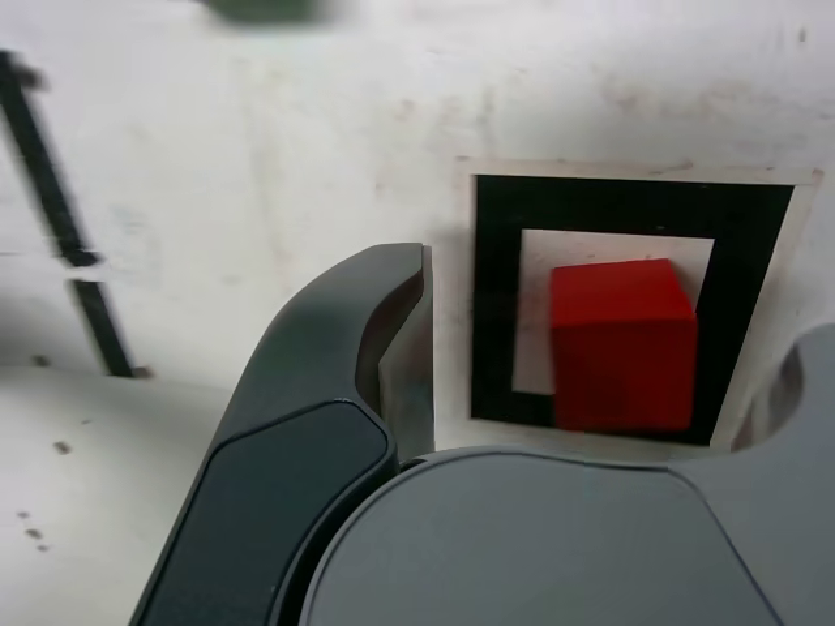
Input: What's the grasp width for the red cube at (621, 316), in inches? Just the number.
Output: 1.5
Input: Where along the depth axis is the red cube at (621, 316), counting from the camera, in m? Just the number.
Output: 0.142
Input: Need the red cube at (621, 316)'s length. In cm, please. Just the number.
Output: 5.4
